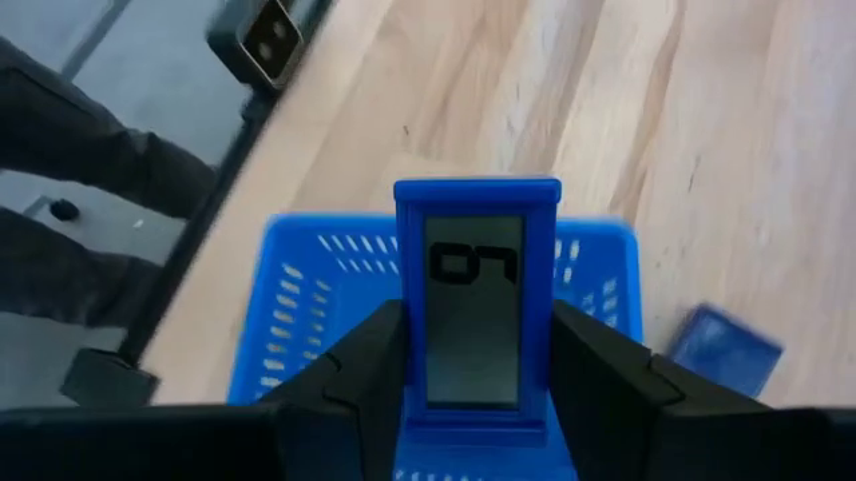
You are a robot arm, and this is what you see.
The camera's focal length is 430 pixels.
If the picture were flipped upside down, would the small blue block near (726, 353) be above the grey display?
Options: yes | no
yes
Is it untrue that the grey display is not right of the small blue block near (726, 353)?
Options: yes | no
no
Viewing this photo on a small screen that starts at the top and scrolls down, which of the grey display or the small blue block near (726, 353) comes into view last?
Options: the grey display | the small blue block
the small blue block
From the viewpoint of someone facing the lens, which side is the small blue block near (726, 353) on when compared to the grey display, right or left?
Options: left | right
left
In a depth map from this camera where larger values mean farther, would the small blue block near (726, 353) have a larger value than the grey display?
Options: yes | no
yes
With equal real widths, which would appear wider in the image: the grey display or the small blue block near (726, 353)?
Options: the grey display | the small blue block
the grey display
